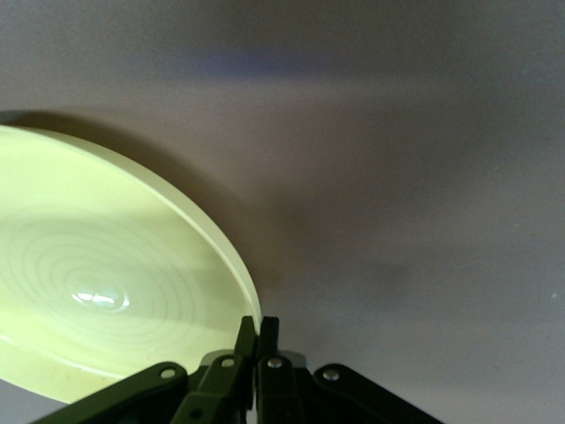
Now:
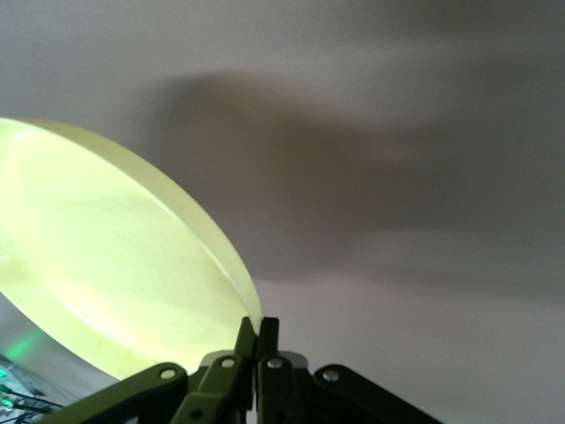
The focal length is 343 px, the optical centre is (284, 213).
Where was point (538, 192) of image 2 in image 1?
[314, 208]
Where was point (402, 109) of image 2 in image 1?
[73, 80]
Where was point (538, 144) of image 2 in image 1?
[293, 134]
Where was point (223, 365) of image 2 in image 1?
on the gripper
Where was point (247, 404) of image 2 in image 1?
on the gripper
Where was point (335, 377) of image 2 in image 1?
on the gripper
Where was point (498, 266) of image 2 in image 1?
[297, 312]
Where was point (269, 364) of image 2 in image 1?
on the gripper
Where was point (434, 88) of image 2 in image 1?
[107, 41]
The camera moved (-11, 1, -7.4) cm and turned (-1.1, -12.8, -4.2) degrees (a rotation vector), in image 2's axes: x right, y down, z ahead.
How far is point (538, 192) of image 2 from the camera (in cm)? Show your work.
Same point in image 1: (314, 208)
Lens distortion: small
With the camera's turn undone = (314, 208) rotated by (1.1, 12.8, 4.2) degrees = (395, 206)
Shift in x = 395 - 538 = -143 px
Pixels from centre = 395 - 284 = 111 px
Depth = (focal length × move right - pixels from centre × move ahead) / shift = (343 × (-11) - 111 × (-7.4)) / (-143) = (-3773 - (-821.4)) / (-143) = -2951.6 / (-143) = 20.6 cm
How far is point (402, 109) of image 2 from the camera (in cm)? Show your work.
Same point in image 1: (73, 80)
Lens distortion: small
With the camera's turn undone = (73, 80) rotated by (1.1, 12.8, 4.2) degrees = (175, 75)
Shift in x = 175 - 402 = -227 px
Pixels from centre = 175 - 284 = -109 px
Depth = (focal length × move right - pixels from centre × move ahead) / shift = (343 × (-11) - (-109) × (-7.4)) / (-227) = (-3773 - 806.6) / (-227) = -4579.6 / (-227) = 20.2 cm
